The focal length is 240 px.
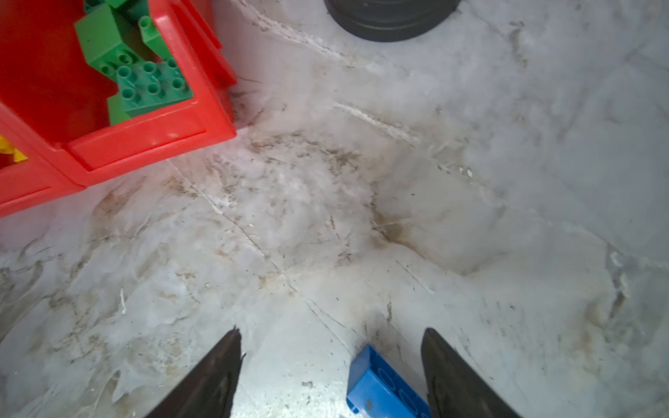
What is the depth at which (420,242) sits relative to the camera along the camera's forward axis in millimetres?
161

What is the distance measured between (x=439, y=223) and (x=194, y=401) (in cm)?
15.1

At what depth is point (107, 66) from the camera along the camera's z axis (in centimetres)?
17.5

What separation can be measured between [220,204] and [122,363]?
0.445ft

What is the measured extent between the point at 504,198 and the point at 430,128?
0.214 ft

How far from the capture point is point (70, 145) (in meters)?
0.150

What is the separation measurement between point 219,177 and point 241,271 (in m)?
0.071

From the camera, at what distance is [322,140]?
0.178 meters

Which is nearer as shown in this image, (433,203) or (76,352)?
(433,203)

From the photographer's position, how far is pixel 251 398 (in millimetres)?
164

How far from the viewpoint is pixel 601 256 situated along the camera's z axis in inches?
5.77

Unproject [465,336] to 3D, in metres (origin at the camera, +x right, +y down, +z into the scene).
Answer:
(0.082, 0.075, 0.151)

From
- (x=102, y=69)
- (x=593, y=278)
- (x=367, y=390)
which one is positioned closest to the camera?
(x=367, y=390)

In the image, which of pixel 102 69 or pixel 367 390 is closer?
pixel 367 390

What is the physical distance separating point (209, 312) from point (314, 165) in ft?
0.422

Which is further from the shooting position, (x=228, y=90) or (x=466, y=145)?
(x=228, y=90)

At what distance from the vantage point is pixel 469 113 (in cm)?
16.6

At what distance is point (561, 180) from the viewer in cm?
15.4

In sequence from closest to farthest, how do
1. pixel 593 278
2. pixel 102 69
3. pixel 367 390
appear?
pixel 367 390 < pixel 593 278 < pixel 102 69

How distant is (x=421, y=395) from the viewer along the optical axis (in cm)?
15.1

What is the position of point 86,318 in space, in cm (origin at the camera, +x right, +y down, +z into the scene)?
(-20.0, 8.2, 18.8)

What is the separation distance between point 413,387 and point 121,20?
0.325 m

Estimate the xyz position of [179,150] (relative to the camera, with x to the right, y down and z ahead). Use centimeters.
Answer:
(-10.8, -3.8, 16.2)
